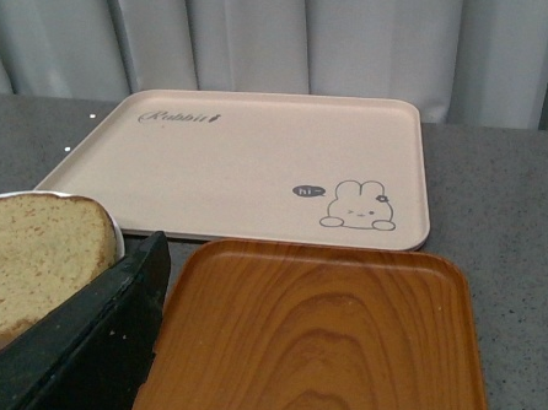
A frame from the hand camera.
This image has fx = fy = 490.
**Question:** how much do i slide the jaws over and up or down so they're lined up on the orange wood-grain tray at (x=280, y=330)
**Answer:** 3.8 cm to the left and 22.9 cm down

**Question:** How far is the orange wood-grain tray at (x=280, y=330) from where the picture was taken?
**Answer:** Around 35.1 cm

